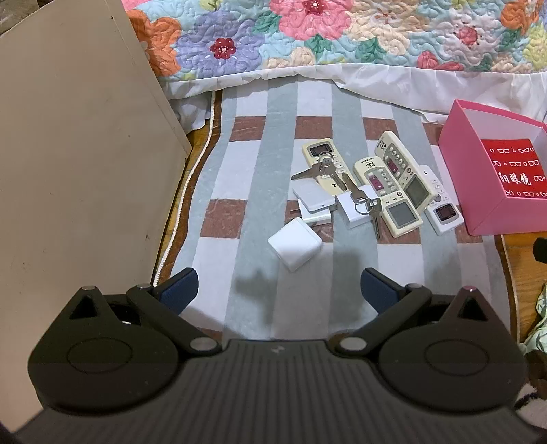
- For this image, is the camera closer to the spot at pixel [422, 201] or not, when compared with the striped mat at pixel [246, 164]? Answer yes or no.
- Yes.
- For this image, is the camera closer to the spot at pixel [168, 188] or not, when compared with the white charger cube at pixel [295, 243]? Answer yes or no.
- No.
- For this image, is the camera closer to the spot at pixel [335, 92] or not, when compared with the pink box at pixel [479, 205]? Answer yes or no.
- No.
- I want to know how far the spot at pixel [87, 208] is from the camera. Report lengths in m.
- 0.233 meters.
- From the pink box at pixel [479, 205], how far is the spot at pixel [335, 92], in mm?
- 357 millimeters.
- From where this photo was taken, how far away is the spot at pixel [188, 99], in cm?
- 47.3 centimeters.
